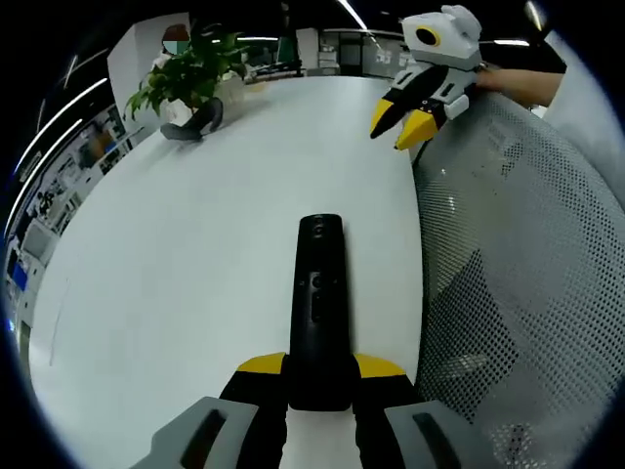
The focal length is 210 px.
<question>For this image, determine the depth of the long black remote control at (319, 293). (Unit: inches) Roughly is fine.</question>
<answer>5 in from the camera.</answer>
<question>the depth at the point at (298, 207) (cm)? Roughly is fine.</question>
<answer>The camera is 21 cm from the point at (298, 207).</answer>
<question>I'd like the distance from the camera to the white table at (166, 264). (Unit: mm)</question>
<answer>Close to 174 mm.</answer>
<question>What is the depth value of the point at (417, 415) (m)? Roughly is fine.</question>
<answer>I'd say 0.05 m.</answer>
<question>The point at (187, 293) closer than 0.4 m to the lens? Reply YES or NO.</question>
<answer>YES</answer>
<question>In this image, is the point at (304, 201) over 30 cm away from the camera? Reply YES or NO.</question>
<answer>NO</answer>
